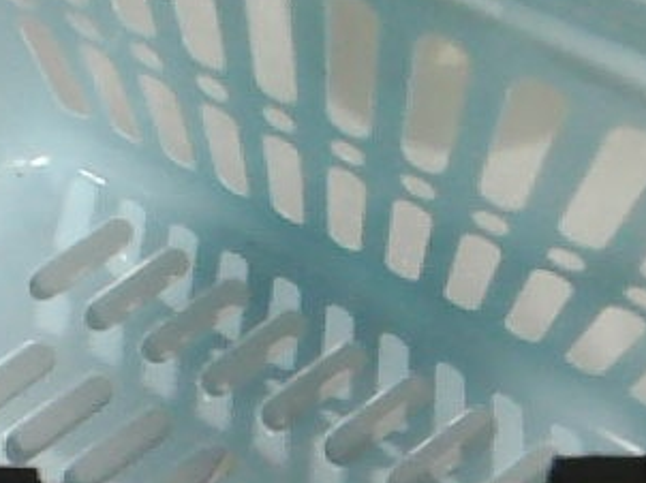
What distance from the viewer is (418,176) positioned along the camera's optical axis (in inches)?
9.76

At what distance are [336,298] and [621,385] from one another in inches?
3.49

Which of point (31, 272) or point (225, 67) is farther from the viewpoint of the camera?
point (31, 272)

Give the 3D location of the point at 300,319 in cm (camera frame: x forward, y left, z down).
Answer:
(33.2, 0.7, 2.5)

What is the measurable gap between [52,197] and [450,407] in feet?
0.480

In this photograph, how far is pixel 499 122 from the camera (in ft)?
0.693

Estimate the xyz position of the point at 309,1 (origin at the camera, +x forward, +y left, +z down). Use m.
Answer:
(0.205, 0.003, -0.047)

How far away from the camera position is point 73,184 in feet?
1.141

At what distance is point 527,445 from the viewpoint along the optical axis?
320 mm

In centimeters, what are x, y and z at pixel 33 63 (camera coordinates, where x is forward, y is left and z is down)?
(30.6, 8.5, -5.2)

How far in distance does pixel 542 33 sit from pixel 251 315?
6.91 inches

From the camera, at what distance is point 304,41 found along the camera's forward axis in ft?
0.717

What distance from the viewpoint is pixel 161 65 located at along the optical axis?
0.870 feet

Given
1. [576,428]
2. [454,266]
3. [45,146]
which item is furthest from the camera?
[45,146]

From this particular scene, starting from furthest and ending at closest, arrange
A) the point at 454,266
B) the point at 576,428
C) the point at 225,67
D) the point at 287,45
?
the point at 576,428 → the point at 454,266 → the point at 225,67 → the point at 287,45

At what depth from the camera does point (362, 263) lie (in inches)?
12.55

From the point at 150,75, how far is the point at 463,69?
100mm

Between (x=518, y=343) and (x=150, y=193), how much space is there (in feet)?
0.418

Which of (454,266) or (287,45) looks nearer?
(287,45)

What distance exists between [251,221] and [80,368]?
0.072 meters

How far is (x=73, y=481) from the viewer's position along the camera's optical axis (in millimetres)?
320

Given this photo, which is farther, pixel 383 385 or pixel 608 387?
pixel 383 385

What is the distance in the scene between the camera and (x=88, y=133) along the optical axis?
34.0 cm
